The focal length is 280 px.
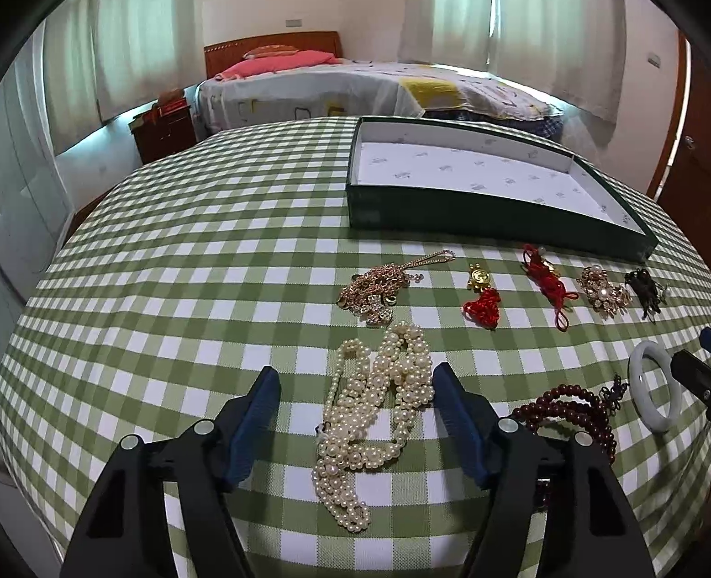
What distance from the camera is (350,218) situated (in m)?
0.192

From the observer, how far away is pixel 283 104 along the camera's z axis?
838 millimetres

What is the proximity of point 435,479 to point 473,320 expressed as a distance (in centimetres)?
8.6

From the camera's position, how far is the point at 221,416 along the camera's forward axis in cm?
7.8

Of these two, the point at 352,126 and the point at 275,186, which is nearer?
the point at 275,186

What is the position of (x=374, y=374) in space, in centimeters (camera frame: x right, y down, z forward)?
(0.9, 3.9, 12.4)

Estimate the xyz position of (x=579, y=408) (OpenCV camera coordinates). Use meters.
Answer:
(0.111, 0.058, 0.096)

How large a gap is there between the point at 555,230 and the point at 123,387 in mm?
318

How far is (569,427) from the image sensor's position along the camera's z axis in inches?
3.82

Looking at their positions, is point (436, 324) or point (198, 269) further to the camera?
point (198, 269)

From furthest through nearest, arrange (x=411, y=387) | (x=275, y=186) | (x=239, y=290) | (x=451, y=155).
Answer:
(x=451, y=155) → (x=275, y=186) → (x=239, y=290) → (x=411, y=387)

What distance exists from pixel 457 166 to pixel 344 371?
26.7 centimetres

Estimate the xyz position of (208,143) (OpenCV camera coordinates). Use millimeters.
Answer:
(-268, -269, 411)

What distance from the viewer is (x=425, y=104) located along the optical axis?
56.2 centimetres

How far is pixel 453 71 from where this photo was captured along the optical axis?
1.394 metres

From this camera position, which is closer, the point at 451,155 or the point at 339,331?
the point at 339,331

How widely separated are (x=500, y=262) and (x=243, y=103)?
4.633ft

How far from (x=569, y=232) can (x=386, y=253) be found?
156 millimetres

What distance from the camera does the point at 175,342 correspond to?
0.136 m

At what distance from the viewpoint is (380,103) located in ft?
1.845

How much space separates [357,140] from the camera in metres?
0.263

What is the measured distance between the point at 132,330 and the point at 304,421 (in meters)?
0.132

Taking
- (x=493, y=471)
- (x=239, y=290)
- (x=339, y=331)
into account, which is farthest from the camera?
(x=239, y=290)
